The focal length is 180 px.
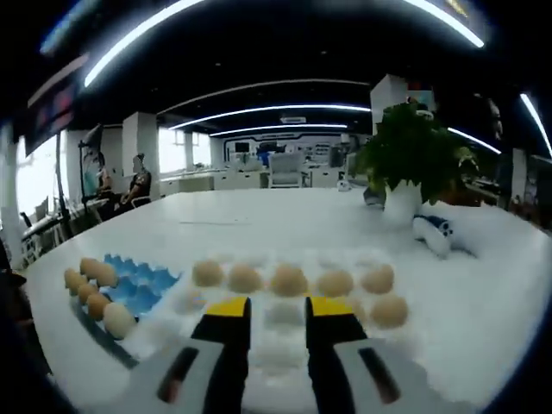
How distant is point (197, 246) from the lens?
1.275 feet

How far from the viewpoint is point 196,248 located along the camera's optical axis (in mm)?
379

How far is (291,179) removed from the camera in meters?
2.647

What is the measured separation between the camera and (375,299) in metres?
0.155

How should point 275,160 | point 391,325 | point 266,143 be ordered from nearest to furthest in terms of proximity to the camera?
point 391,325, point 275,160, point 266,143

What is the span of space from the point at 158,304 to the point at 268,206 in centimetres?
55.9

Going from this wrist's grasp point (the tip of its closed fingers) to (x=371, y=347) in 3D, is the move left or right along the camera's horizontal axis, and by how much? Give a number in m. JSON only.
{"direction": "right", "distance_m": 0.028}

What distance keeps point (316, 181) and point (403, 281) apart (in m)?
2.493

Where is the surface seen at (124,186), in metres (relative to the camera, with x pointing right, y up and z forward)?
(-3.955, 0.689, 3.379)

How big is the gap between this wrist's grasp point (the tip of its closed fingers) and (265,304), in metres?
0.064

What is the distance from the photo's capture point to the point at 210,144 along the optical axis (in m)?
6.584

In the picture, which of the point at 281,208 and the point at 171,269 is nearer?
the point at 171,269

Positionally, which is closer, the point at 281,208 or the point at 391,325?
the point at 391,325

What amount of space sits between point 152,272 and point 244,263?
0.511ft

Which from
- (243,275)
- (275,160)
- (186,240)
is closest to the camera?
(243,275)

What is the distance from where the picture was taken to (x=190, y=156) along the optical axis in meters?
5.989

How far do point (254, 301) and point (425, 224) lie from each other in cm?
37.9

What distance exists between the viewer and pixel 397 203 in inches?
16.80

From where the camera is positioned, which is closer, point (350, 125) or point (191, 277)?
point (191, 277)

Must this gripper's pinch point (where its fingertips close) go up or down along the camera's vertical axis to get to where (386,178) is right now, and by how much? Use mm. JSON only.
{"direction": "up", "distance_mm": 143}

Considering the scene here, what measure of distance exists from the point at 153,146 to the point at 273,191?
457.3 centimetres

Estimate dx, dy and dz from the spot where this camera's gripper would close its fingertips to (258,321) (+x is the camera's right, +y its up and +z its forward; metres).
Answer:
(-0.030, -0.047, 0.022)

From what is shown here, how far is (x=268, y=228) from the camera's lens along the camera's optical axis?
0.487m

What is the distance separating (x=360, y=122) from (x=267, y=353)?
284.99 inches

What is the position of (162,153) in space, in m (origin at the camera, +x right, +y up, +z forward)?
(-3.693, 1.899, 4.701)

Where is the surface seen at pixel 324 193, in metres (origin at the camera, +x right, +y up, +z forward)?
(0.230, 0.099, 0.882)

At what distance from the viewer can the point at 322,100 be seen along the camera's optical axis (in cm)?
413.7
